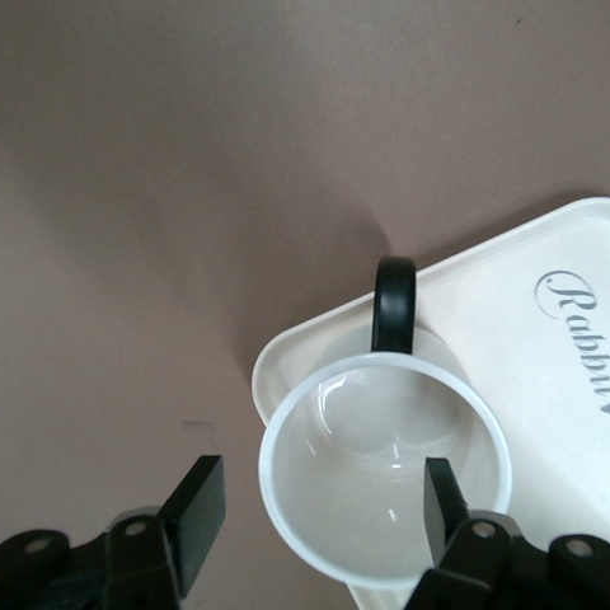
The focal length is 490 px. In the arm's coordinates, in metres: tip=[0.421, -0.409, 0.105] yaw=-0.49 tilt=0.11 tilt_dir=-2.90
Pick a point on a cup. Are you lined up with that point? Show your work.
Cup: pixel (353, 432)
Where the gripper would land: (349, 395)
Gap right in the picture ≈ 0.001 m
Gap up in the picture ≈ -0.022 m
Picture right, in the arm's axes = (cos(yaw), sin(yaw)) = (cos(-0.49), sin(-0.49)) = (0.882, -0.471)
Picture up, in the arm's axes = (-sin(yaw), cos(yaw)) = (0.471, 0.882)
Move = gap right × picture right + gap up × picture up = 0.001 × (0.882, -0.471) + (-0.022) × (0.471, 0.882) = (-0.009, -0.020) m
New position = tip + move = (0.421, -0.409) + (-0.009, -0.020) = (0.412, -0.429) m
Distance to move = √((-0.009)² + (-0.020)²) = 0.022 m
Lined up (within 0.02 m)? 0.022 ≥ 0.02, so no
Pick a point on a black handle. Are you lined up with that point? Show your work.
Black handle: pixel (393, 318)
Where the gripper would land: (349, 395)
Gap right in the picture ≈ 0.024 m
Gap up in the picture ≈ 0.053 m
Picture right, in the arm's axes = (cos(yaw), sin(yaw)) = (cos(-0.49), sin(-0.49)) = (0.882, -0.471)
Picture up, in the arm's axes = (-sin(yaw), cos(yaw)) = (0.471, 0.882)
Move = gap right × picture right + gap up × picture up = 0.024 × (0.882, -0.471) + 0.053 × (0.471, 0.882) = (0.046, 0.035) m
New position = tip + move = (0.421, -0.409) + (0.046, 0.035) = (0.467, -0.374) m
Distance to move = √(0.046² + 0.035²) = 0.058 m
Lined up (within 0.02 m)? 0.058 ≥ 0.02, so no
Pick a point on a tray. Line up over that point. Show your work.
Tray: pixel (566, 318)
Where the gripper would land: (349, 395)
Gap right in the picture ≈ 0.112 m
Gap up in the picture ≈ 0.041 m
Picture right, in the arm's axes = (cos(yaw), sin(yaw)) = (cos(-0.49), sin(-0.49)) = (0.882, -0.471)
Picture up, in the arm's axes = (-sin(yaw), cos(yaw)) = (0.471, 0.882)
Move = gap right × picture right + gap up × picture up = 0.112 × (0.882, -0.471) + 0.041 × (0.471, 0.882) = (0.118, -0.017) m
New position = tip + move = (0.421, -0.409) + (0.118, -0.017) = (0.539, -0.426) m
Distance to move = √(0.118² + (-0.017)²) = 0.119 m
Lined up already (within 0.02 m)? 0.119 ≥ 0.02, so no
